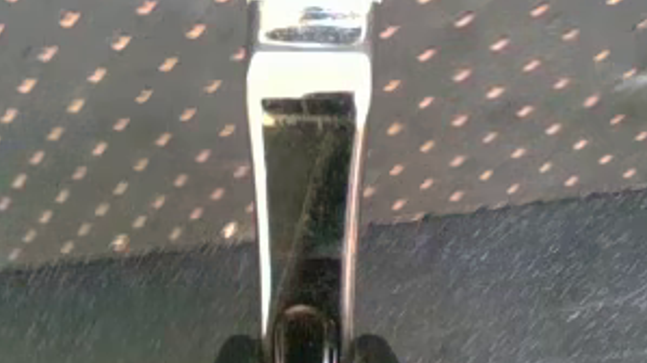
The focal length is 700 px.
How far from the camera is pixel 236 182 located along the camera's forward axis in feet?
0.985

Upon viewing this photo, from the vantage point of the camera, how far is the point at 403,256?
0.327 metres

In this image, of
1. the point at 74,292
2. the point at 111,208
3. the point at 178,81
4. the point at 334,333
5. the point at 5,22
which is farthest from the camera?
the point at 74,292

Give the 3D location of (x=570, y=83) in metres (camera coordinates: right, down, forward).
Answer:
(0.093, -0.038, 0.269)

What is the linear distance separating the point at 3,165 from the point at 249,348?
0.725ft

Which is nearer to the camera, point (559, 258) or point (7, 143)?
point (7, 143)

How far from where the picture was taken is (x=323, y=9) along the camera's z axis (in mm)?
84

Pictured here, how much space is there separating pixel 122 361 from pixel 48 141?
10.9cm

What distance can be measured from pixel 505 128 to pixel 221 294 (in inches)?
5.78

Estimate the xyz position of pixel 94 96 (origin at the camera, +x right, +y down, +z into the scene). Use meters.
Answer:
(-0.084, -0.031, 0.251)

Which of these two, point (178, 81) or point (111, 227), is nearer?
point (178, 81)

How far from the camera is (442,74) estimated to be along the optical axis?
0.852ft

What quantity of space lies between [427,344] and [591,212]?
97mm

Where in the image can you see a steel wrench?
(308, 145)

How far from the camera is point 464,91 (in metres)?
0.267

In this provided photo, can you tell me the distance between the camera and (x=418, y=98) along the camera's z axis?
0.269 m

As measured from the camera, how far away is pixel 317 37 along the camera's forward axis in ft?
0.273

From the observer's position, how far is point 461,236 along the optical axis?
328 millimetres
